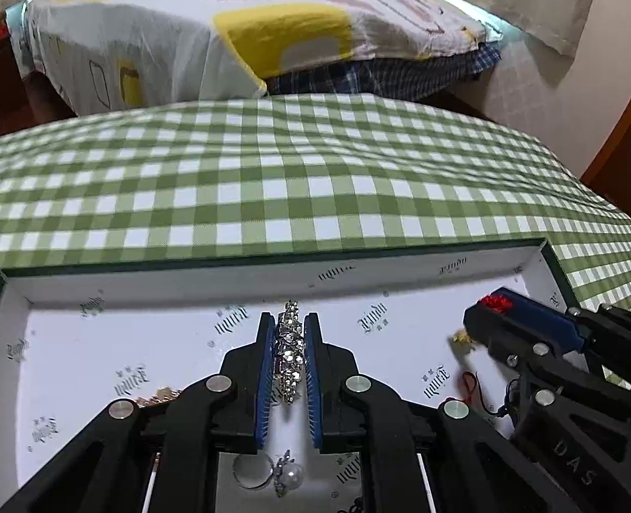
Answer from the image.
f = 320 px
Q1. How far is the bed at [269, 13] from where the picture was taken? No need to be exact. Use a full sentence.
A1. Relative to the camera, the bed at [269, 13] sits at a depth of 0.28 metres.

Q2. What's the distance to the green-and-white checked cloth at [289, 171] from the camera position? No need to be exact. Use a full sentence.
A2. The green-and-white checked cloth at [289, 171] has a depth from the camera of 0.20 metres.

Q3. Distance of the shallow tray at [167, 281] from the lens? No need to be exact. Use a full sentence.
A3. Judging by eye, the shallow tray at [167, 281] is 0.13 metres from the camera.

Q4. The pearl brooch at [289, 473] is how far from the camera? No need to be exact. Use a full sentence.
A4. Seen from the camera, the pearl brooch at [289, 473] lies at a depth of 0.11 metres.

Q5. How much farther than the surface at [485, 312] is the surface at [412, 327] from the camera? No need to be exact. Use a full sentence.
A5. The surface at [412, 327] sits deeper in the scene than the surface at [485, 312], by 0.03 metres.

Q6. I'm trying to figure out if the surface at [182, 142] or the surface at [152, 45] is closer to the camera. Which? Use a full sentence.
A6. Comparing the surface at [182, 142] and the surface at [152, 45], the smaller distance from the camera belongs to the surface at [182, 142].

